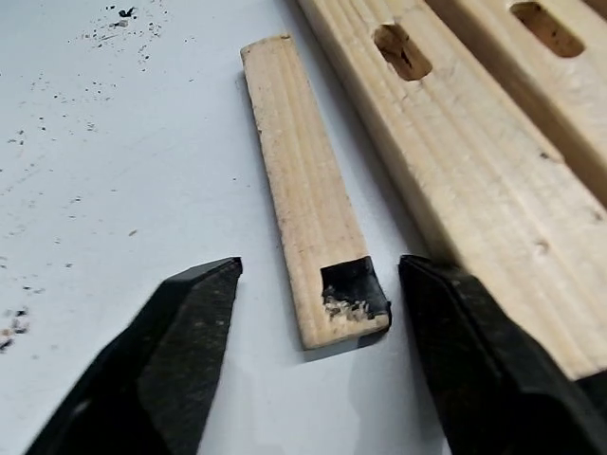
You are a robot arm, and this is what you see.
Give the depth of pixel <351, 339> relative to the camera. Use mm. No need to be exact. Return JSON. -> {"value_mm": 90}
Give the depth of pixel <299, 99> relative to the camera. Use mm. No need to be exact. Return JSON. -> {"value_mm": 120}
Give the depth of pixel <573, 239> relative to the camera. Use mm. No need to be exact. Return JSON. -> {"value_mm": 80}
Give the depth of pixel <158, 172> relative to the camera. Use mm. No need to be exact. Return JSON. -> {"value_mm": 126}
Give the depth of pixel <519, 141> relative to the camera. Use mm. No need to be exact. Return JSON. -> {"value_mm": 93}
Give the depth of pixel <72, 178> relative to the camera. Use mm. No need to be exact. Return JSON. -> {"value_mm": 131}
